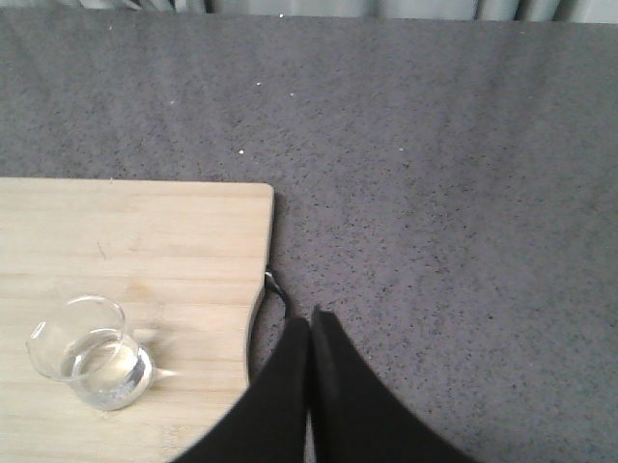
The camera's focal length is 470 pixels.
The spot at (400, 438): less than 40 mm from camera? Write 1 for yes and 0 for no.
0

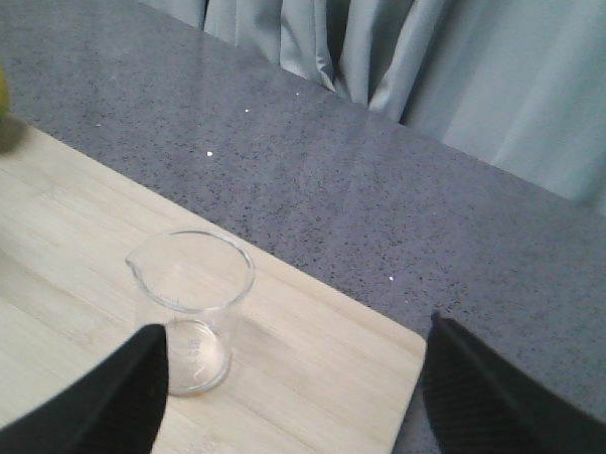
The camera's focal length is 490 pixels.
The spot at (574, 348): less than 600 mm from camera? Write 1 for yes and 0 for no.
1

